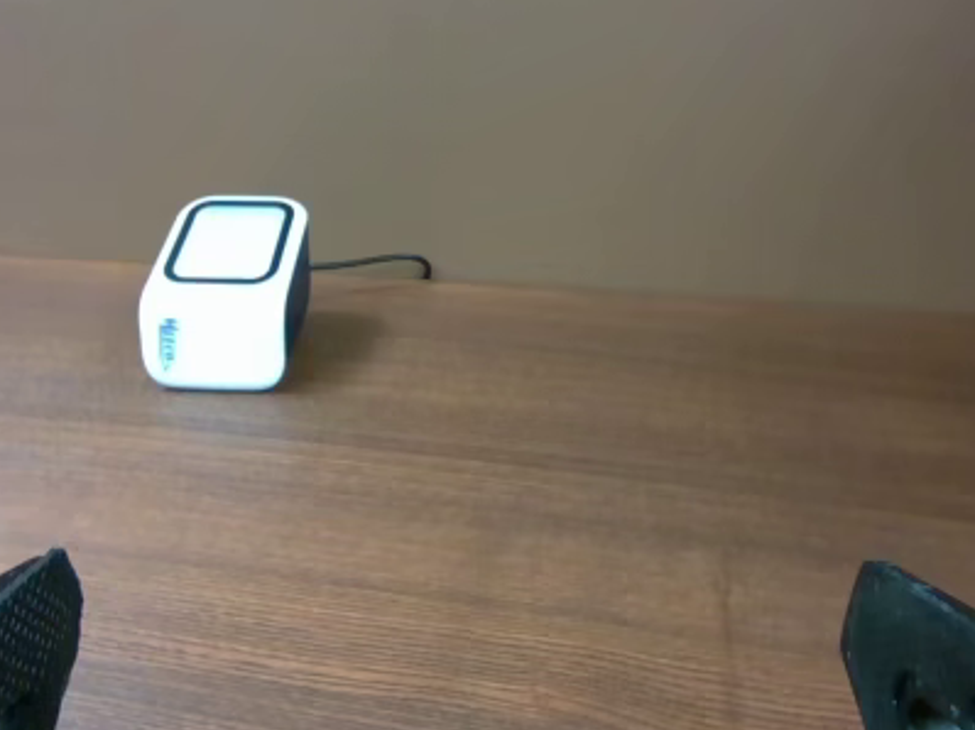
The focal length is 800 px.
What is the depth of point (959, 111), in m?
0.549
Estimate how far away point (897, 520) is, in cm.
39.5
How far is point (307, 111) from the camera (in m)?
0.611
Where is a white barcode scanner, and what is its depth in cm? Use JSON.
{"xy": [221, 304], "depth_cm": 47.6}
